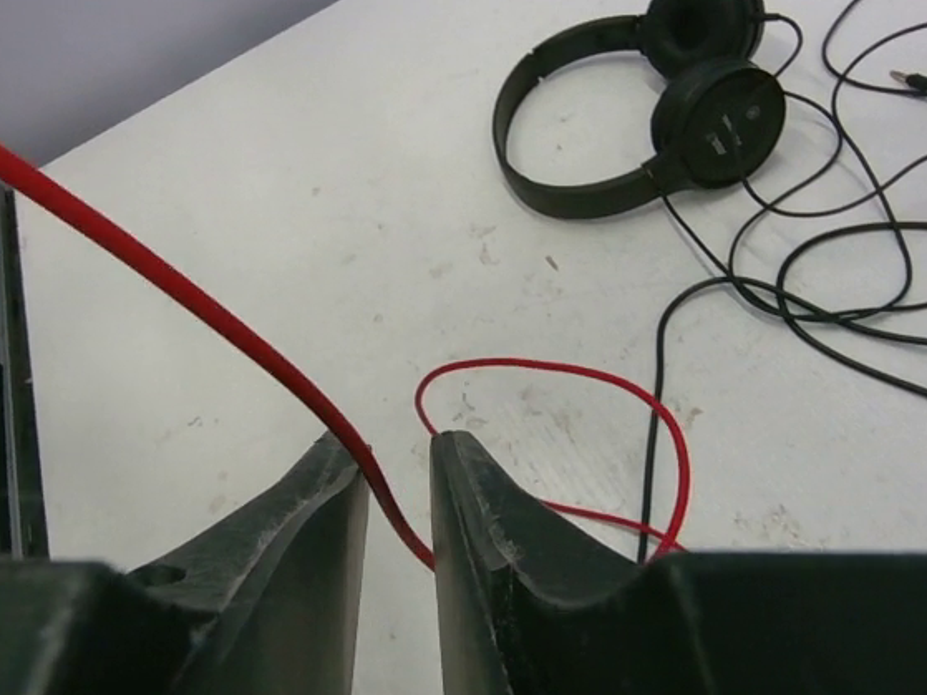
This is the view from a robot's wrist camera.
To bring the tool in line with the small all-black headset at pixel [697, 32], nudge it right.
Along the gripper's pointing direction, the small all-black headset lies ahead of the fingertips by 13.8 in.
